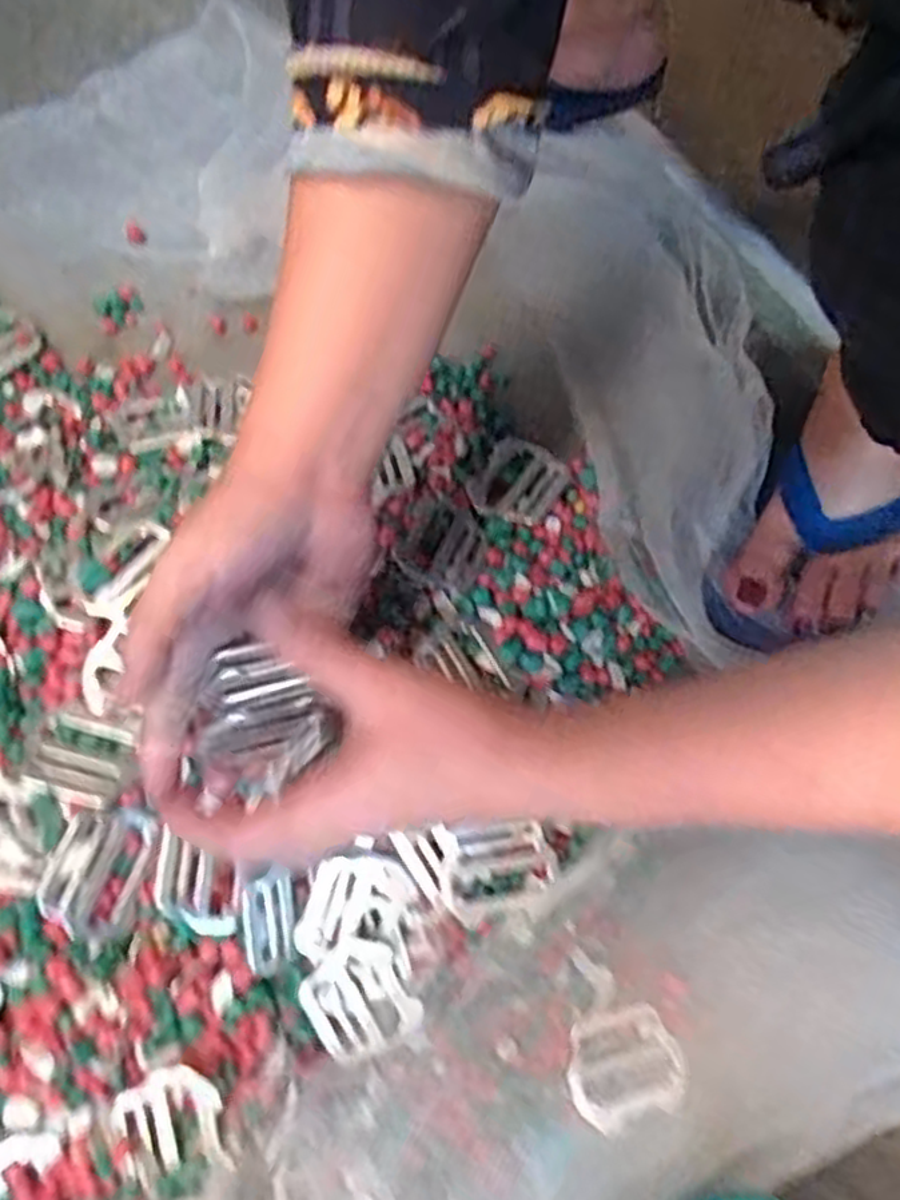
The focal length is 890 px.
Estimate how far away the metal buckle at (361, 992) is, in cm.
42.8
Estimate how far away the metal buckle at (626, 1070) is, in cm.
42.9
